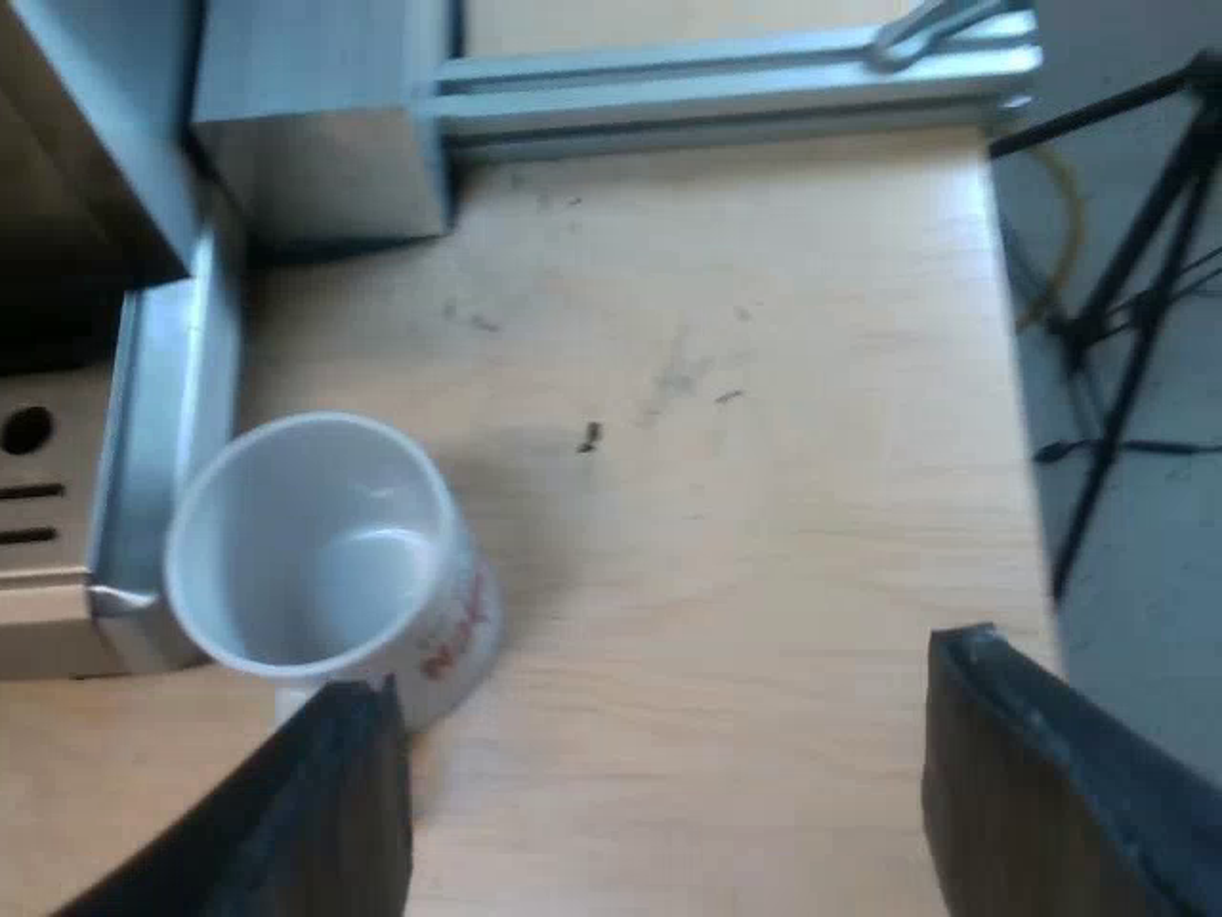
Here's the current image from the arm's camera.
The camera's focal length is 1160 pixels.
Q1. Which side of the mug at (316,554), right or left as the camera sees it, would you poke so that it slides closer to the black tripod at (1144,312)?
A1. left

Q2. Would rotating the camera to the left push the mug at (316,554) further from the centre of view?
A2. no

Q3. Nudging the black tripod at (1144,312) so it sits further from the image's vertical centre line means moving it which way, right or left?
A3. right

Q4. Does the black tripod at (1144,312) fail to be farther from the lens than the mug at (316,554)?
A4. no

